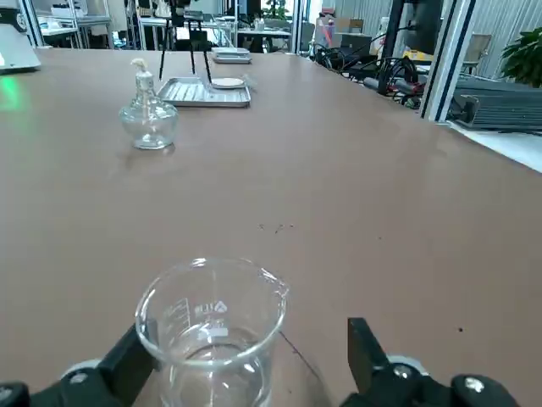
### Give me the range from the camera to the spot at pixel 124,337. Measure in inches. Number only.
4.8

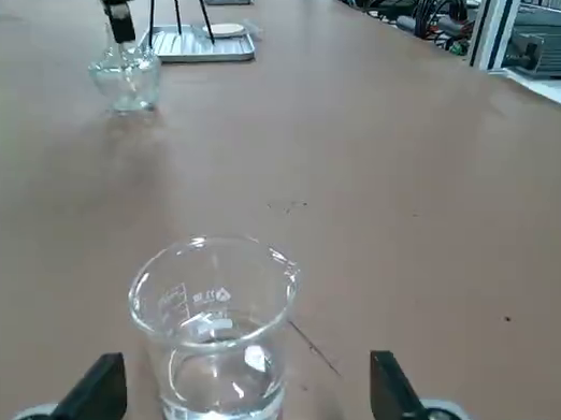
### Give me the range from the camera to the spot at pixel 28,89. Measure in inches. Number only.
21.6

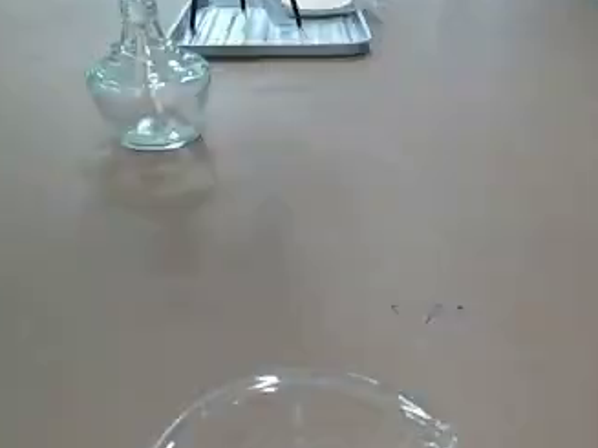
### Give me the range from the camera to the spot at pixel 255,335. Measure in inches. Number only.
11.6

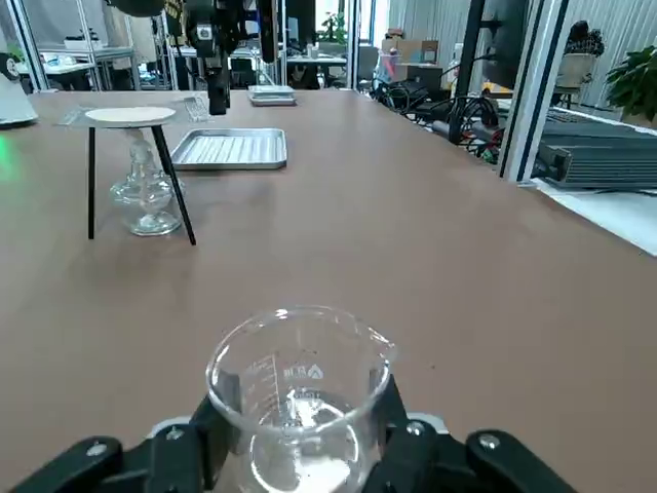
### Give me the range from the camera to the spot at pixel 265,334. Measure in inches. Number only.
6.7

